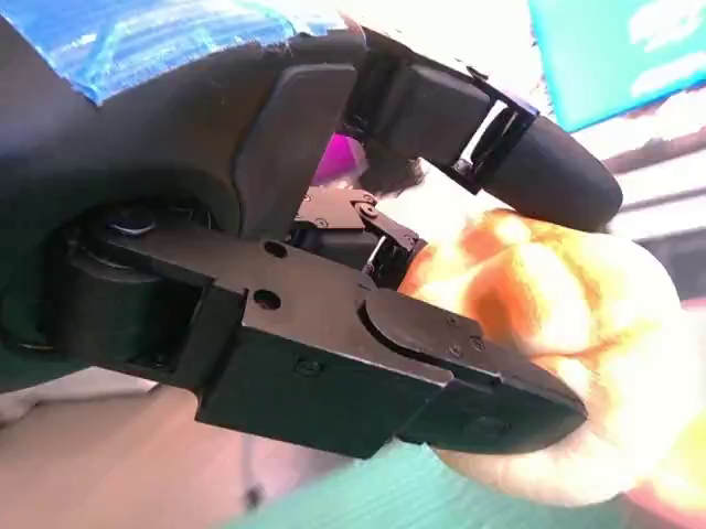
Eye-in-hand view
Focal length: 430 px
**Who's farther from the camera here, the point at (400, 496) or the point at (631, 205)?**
point at (631, 205)

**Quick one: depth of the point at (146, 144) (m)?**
0.06

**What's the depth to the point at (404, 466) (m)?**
0.39

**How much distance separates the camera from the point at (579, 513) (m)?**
0.29

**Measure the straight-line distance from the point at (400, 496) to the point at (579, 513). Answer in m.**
0.14

